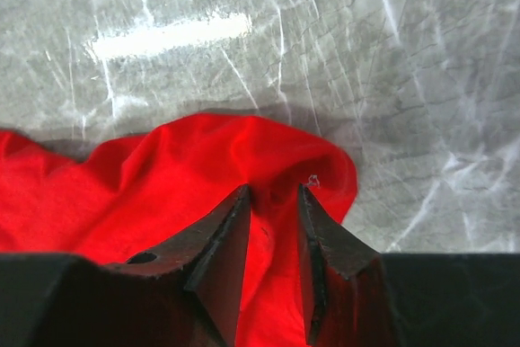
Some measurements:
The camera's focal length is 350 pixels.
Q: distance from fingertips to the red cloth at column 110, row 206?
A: The fingertips are 9.5cm from the red cloth.
